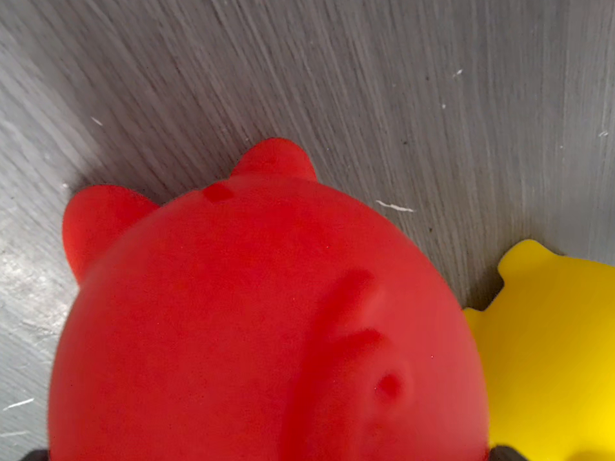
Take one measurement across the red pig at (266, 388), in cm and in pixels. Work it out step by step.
Physical size: about 8.6 cm
Opposite edges: (49, 399), (482, 379)
Size in pixels = sqrt((482 - 49)^2 + (399 - 379)^2) = 433 px
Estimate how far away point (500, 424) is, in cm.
22.4
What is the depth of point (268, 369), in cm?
7.1
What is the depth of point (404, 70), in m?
0.155
